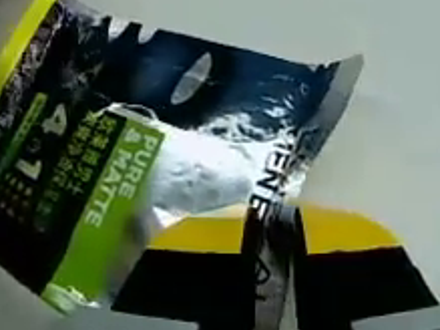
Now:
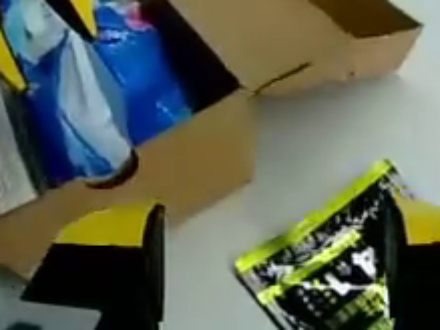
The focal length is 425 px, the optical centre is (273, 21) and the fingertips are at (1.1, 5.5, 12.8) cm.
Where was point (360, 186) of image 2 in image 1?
[30, 27]
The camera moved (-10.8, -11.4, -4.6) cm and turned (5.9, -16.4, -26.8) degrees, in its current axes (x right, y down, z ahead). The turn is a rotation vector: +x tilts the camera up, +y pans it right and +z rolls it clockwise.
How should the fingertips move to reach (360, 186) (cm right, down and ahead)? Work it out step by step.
In image 1: (30, 27)
Lens distortion: too large to triangulate
Estimated depth ≈ 24.9 cm
Right of the camera ≈ 5.5 cm
Down from the camera ≈ 10.3 cm
Offset = (right, down, depth) - fingertips = (5.5, 10.3, 24.9) - (1.1, 5.5, 12.8) = (4.4, 4.8, 12.1) cm
Between the fingers? no
